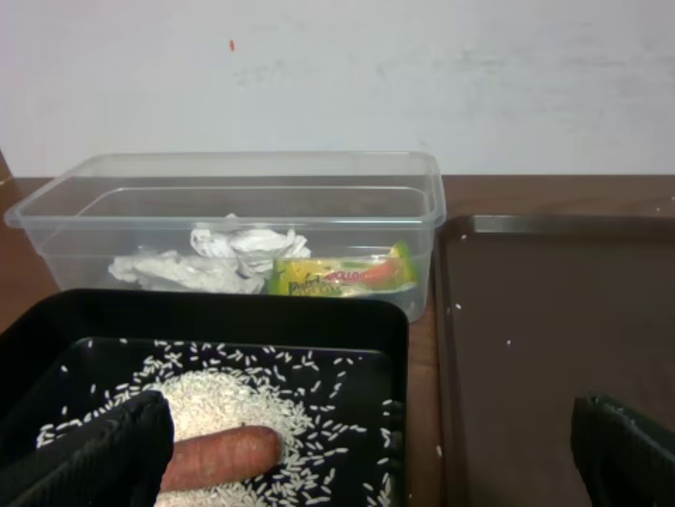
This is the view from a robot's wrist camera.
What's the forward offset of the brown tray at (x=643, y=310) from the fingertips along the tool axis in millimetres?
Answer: About 242 millimetres.
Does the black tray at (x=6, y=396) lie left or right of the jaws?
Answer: Left.
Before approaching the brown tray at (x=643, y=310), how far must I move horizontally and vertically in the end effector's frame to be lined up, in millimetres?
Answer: 223 millimetres right, 132 millimetres down.
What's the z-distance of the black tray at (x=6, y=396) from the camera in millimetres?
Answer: About 295 millimetres.
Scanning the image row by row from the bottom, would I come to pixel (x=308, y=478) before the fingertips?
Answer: Yes.
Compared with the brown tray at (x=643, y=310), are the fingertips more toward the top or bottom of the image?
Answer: Bottom.
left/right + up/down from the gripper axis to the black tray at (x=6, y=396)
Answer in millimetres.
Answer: 237 millimetres left, 141 millimetres down.
